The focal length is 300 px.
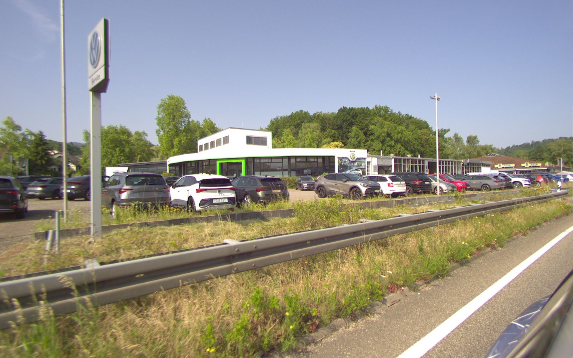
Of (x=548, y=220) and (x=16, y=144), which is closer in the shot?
(x=548, y=220)

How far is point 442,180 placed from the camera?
73.2ft

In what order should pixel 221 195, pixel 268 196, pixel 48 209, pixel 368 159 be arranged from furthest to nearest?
pixel 368 159 > pixel 48 209 > pixel 268 196 > pixel 221 195

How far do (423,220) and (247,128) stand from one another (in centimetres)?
5168

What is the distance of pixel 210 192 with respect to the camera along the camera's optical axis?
11183mm

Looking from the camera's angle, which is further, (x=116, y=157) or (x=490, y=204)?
(x=116, y=157)

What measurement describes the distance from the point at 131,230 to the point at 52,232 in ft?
5.53

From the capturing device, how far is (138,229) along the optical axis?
25.8 ft

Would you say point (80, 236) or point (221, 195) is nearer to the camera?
point (80, 236)

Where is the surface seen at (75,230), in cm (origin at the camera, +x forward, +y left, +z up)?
(728, 511, -129)

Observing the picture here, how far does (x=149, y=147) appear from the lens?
65377mm

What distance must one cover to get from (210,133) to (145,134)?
15.2 metres

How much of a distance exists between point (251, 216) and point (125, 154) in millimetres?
61413

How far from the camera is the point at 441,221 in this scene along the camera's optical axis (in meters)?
6.13

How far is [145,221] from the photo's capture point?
8186mm

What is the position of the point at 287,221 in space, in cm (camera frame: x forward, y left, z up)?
(1009, -17, -150)

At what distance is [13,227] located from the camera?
8512mm

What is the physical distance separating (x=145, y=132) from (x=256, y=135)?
2675 cm

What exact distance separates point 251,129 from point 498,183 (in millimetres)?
40326

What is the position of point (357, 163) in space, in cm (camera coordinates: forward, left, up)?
(3862, -983, 148)

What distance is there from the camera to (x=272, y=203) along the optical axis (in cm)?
1139

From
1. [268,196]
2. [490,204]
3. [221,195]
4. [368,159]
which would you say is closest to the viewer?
[490,204]

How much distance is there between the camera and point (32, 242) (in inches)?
265
